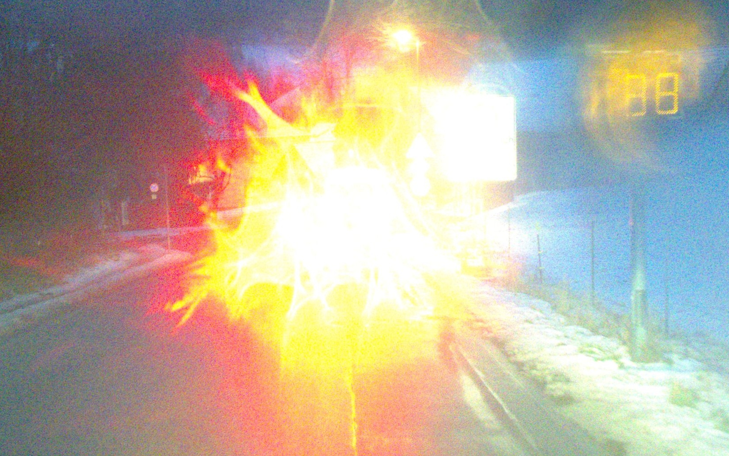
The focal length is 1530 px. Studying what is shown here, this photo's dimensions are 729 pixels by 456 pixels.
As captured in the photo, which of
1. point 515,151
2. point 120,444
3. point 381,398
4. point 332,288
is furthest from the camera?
point 515,151

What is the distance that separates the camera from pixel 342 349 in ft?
51.3

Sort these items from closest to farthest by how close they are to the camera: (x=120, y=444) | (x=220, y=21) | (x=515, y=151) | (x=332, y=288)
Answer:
(x=120, y=444) → (x=332, y=288) → (x=515, y=151) → (x=220, y=21)

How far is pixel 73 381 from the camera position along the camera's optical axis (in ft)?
44.6

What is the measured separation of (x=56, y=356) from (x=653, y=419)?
26.0 ft

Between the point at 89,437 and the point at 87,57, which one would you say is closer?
the point at 89,437

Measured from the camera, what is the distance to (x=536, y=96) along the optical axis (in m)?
28.7

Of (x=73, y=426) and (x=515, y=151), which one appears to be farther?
(x=515, y=151)

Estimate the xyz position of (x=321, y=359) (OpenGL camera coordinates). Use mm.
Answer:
(-420, -1290, -15107)

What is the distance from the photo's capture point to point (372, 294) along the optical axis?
25765mm

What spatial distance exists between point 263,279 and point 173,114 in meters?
24.7

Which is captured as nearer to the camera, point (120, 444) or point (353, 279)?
point (120, 444)

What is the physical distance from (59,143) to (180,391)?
1926 cm

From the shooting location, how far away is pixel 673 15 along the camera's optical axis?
12.3 metres

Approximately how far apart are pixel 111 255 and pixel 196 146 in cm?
584

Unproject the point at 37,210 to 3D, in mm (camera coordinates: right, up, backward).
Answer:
(-7538, 407, -35195)

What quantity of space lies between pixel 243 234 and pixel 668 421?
52.7 ft

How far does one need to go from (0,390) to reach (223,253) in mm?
12625

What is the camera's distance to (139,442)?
32.2 ft

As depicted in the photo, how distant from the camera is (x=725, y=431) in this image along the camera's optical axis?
9.72 metres

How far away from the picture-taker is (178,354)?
52.1 feet

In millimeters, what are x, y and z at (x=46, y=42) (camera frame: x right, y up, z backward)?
(-9534, 5521, -45750)

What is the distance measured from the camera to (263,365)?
1421cm
